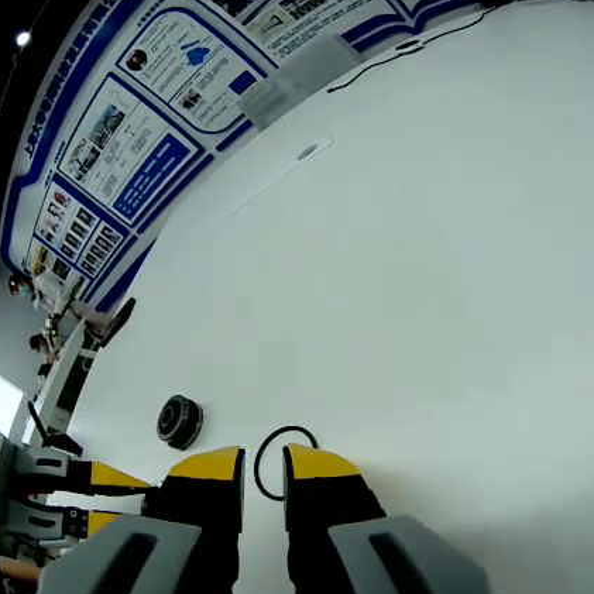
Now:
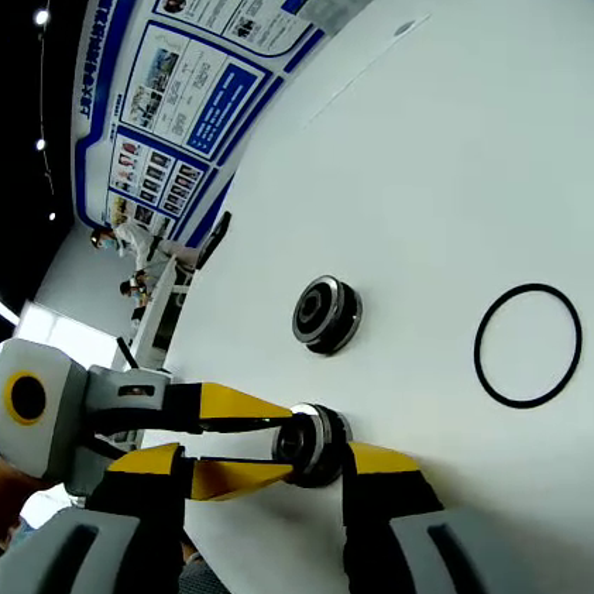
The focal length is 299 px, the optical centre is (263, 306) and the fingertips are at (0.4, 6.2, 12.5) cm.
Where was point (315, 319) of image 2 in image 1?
[169, 425]
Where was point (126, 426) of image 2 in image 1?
[40, 488]
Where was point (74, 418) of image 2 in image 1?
[6, 477]
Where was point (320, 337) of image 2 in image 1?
[172, 439]
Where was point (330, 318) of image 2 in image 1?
[177, 426]
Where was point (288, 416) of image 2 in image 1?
[147, 487]
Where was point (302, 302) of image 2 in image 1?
[163, 412]
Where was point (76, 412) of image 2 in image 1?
[7, 473]
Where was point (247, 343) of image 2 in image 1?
[131, 429]
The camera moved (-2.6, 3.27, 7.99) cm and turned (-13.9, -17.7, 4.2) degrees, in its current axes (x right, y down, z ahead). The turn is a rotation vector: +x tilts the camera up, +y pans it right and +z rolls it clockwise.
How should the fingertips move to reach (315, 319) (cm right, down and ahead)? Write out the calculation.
In image 1: (169, 425)
Lens distortion: too large to triangulate
Estimated depth ≈ 16.0 cm
Right of the camera = (x - centre x) * depth / focal length = (315 - 263) * 16.0 / 299 = 2.8 cm
Down from the camera = (y - centre y) * depth / focal length = (319 - 306) * 16.0 / 299 = 0.7 cm
Offset = (right, down, depth) - fingertips = (2.8, 0.7, 16.0) - (0.4, 6.2, 12.5) = (2.4, -5.5, 3.5) cm
If I closed now, would that point be between the fingertips? no
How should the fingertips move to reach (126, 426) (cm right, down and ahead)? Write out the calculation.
In image 1: (40, 488)
Lens distortion: too large to triangulate
Estimated depth ≈ 15.0 cm
Right of the camera ≈ -8.0 cm
Down from the camera ≈ 7.0 cm
Offset = (right, down, depth) - fingertips = (-8.0, 7.0, 15.0) - (0.4, 6.2, 12.5) = (-8.4, 0.8, 2.5) cm
If I closed now, would that point be between the fingertips? no
